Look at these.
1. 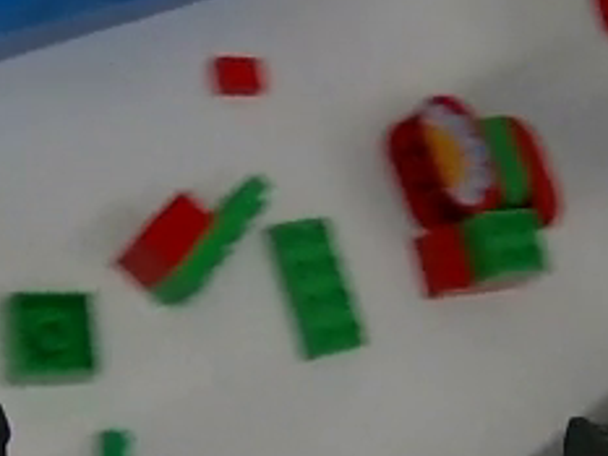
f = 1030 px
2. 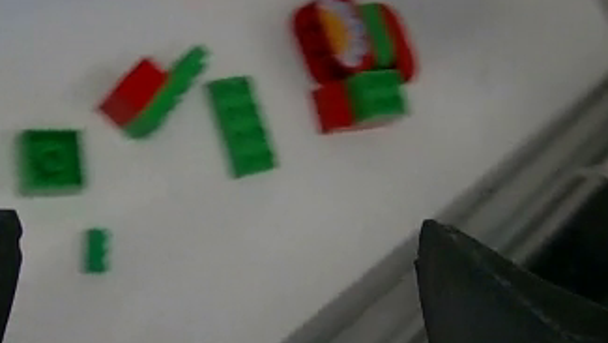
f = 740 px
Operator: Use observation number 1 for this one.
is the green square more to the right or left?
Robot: Left
